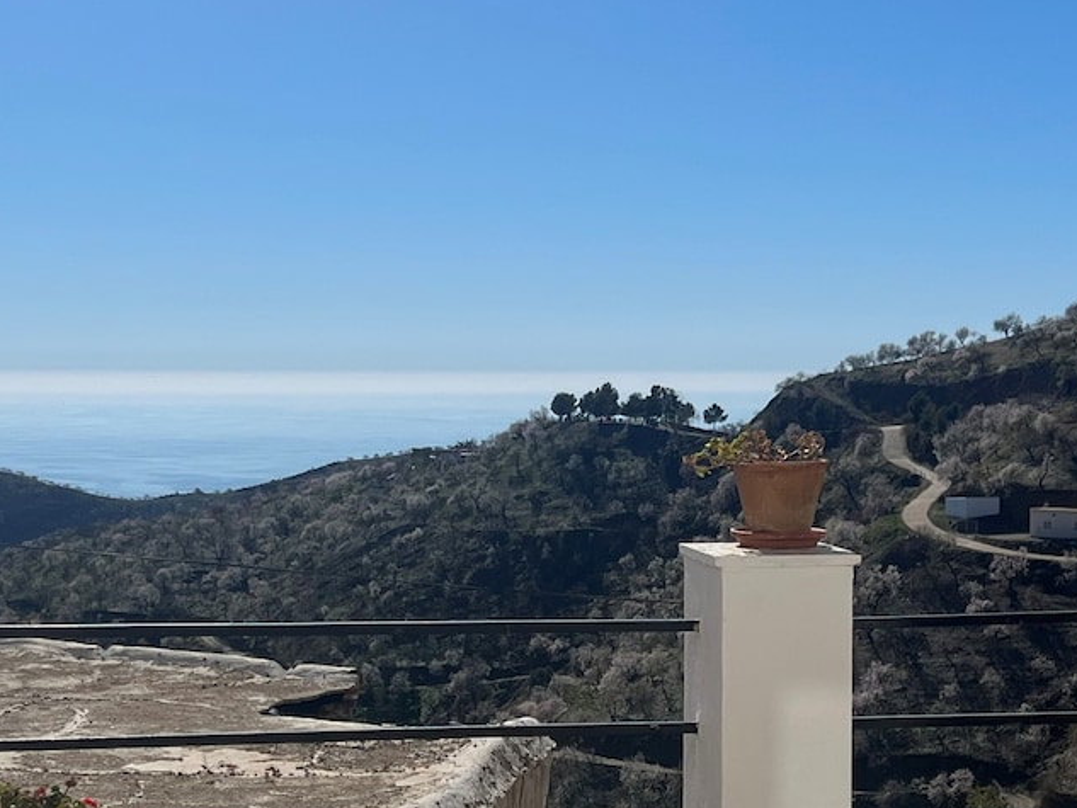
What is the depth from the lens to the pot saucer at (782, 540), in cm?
400.8
